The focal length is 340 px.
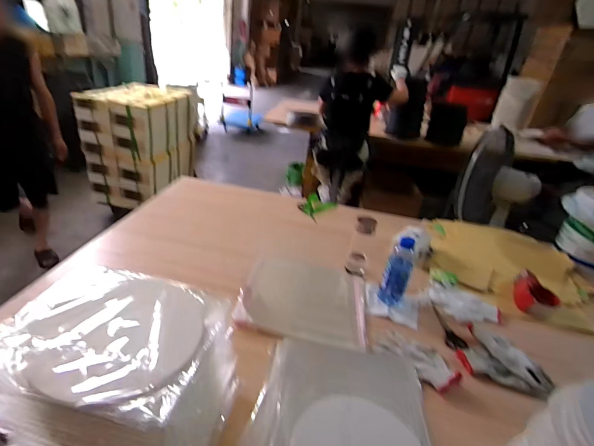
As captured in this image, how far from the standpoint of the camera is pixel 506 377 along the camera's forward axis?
843mm

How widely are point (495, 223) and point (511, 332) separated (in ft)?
2.13

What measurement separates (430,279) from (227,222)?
708 mm

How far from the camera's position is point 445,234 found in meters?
1.37

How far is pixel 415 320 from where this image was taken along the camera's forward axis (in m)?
0.96

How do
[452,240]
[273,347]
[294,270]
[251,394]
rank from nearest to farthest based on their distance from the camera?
[251,394] < [273,347] < [294,270] < [452,240]

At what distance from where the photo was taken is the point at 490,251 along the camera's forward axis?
1203mm

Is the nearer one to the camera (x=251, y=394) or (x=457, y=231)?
(x=251, y=394)

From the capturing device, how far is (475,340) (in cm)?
90.4

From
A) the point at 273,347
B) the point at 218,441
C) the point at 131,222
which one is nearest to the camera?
the point at 218,441

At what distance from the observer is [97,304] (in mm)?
515

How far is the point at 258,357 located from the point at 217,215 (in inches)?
25.30

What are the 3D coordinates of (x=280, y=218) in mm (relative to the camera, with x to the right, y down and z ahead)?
(-70, -17, 1291)

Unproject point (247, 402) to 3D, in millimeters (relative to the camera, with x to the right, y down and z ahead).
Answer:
(-102, 358, 666)

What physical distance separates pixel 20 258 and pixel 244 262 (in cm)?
187.5

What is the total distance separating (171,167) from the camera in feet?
8.12

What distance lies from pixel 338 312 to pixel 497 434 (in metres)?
0.40

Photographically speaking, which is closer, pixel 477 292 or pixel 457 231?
pixel 477 292

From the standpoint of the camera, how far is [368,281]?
108.9 cm

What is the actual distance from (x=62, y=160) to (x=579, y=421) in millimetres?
2406

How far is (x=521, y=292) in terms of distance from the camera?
1093 millimetres

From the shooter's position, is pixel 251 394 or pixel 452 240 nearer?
pixel 251 394

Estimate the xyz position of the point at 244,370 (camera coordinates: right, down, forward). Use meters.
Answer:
(-0.117, 0.317, 0.717)
